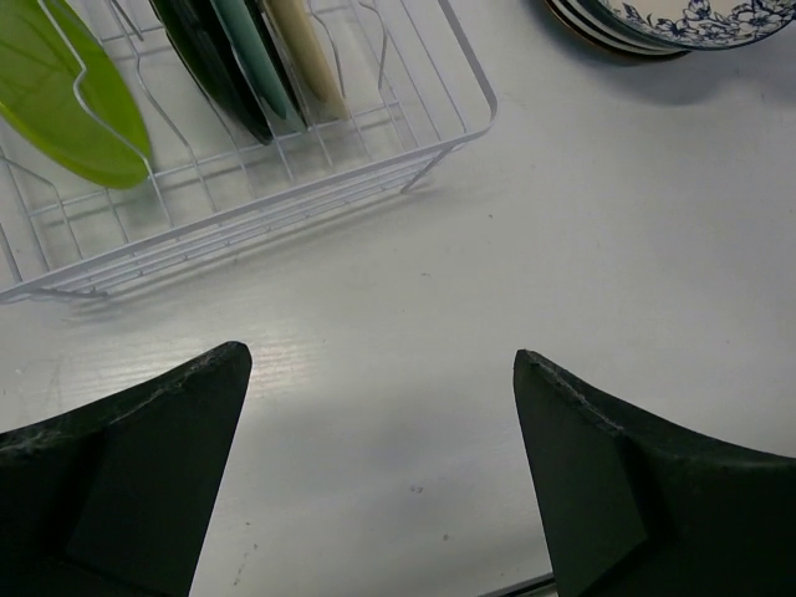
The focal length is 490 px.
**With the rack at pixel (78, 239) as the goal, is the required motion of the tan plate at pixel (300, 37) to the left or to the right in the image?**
Left.

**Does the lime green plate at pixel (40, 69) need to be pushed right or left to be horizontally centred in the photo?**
Right.

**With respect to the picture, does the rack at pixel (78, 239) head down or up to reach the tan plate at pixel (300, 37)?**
Up.

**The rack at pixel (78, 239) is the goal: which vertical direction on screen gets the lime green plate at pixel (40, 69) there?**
Down.

